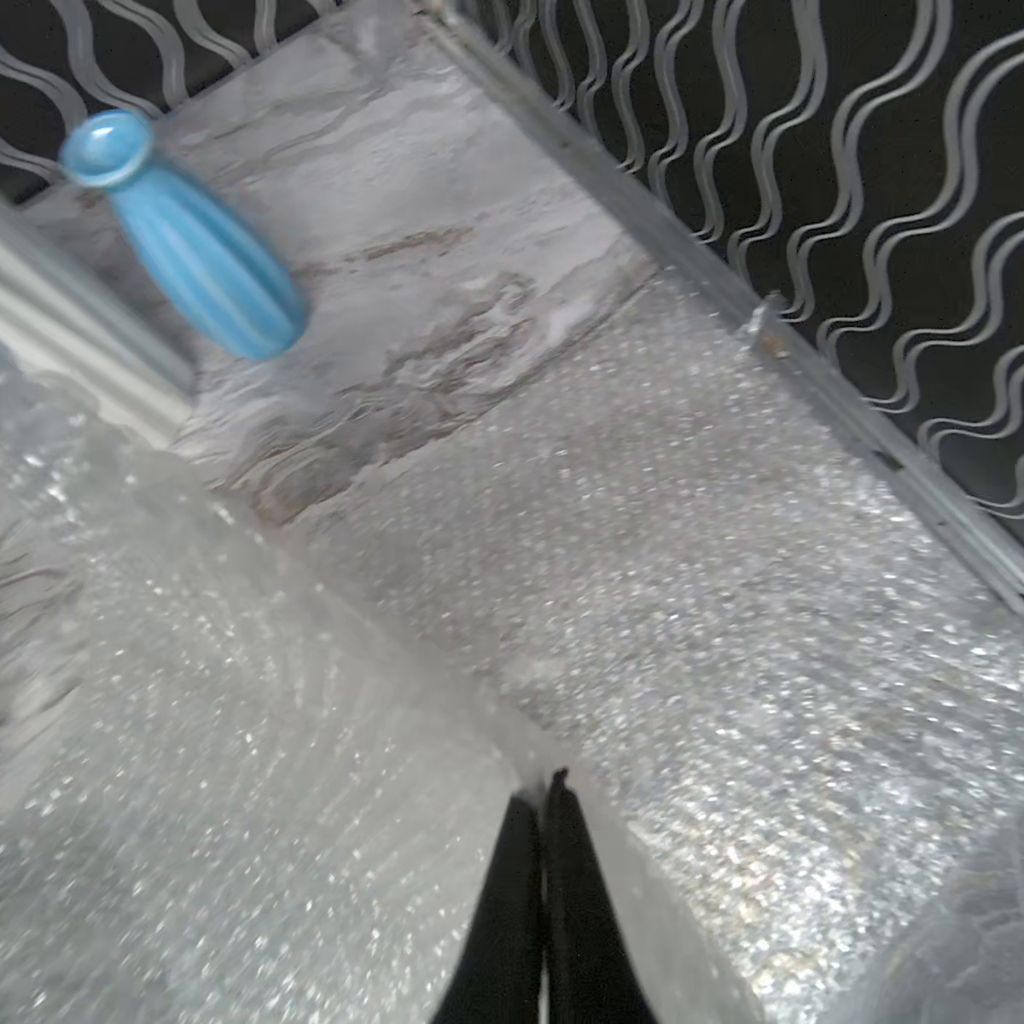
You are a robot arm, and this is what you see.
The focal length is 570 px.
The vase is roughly 46 millimeters across.
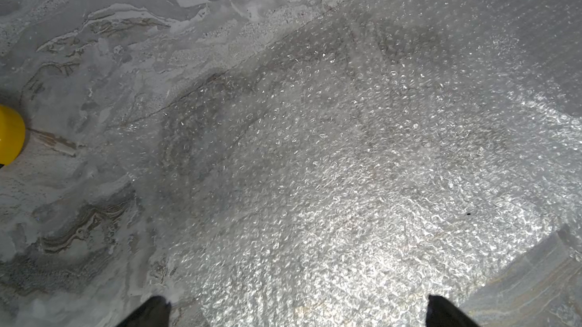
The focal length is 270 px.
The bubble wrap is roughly 294 millimeters across.
